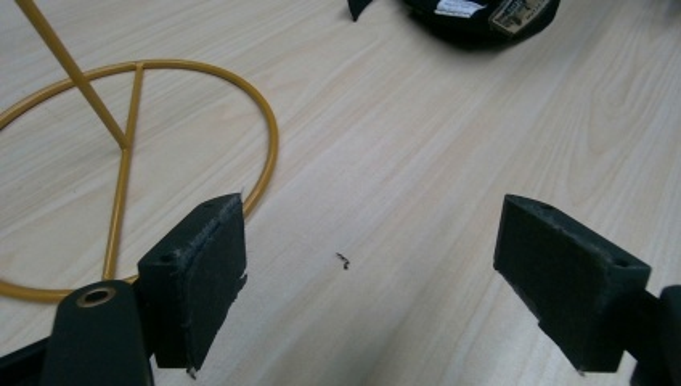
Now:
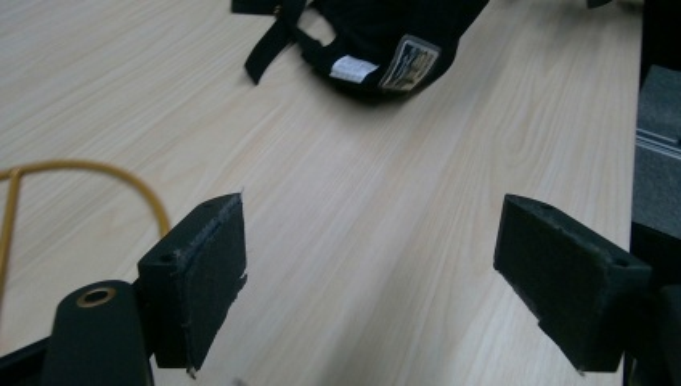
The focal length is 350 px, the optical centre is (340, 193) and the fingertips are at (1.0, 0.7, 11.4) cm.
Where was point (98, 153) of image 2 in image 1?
[211, 59]
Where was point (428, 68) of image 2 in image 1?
[539, 9]
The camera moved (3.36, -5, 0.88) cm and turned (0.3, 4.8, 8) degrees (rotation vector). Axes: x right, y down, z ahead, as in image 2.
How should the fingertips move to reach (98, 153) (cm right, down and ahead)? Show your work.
In image 1: (211, 59)
Lens distortion: small
Corrected for the turn = (211, 59) rotated by (-0.3, -4.8, -8) degrees = (159, 78)
Parallax in y = 78 − 153 = -75 px
Pixels from centre = 78 − 193 = -115 px
Depth = (focal length × move down − pixels from centre × move ahead) ÷ parallax = (350 × (-5) − (-115) × 0.88) ÷ (-75) = (-1750 − (-101.2)) ÷ (-75) = -1648.8 ÷ (-75) = 22.0 cm
Right of the camera ≈ -15.4 cm
Down from the camera ≈ -2.5 cm
Offset = (right, down, depth) − fingertips = (-15.4, -2.5, 22.0) − (1.0, 0.7, 11.4) = (-16.4, -3.2, 10.6) cm
Would closing now pinch that exact spot? no
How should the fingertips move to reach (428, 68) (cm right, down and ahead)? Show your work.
In image 1: (539, 9)
Lens distortion: small
Corrected for the turn = (539, 9) rotated by (-0.3, -4.8, -8) degrees = (476, -4)
Parallax in y = -4 − 68 = -72 px
Pixels from centre = -4 − 193 = -197 px
Depth = (focal length × move down − pixels from centre × move ahead) ÷ parallax = (350 × (-5) − (-197) × 0.88) ÷ (-72) = (-1750 − (-173.36)) ÷ (-72) = -1576.64 ÷ (-72) = 21.9 cm
Right of the camera = (x − centre x) × depth ÷ focal length = (428 − 340) × 21.9 ÷ 350 = 5.5 cm
Down from the camera = (y − centre y) × depth ÷ focal length = (68 − 193) × 21.9 ÷ 350 = -7.8 cm
Offset = (right, down, depth) − fingertips = (5.5, -7.8, 21.9) − (1.0, 0.7, 11.4) = (4.5, -8.5, 10.5) cm
Would closing now pinch that exact spot? no
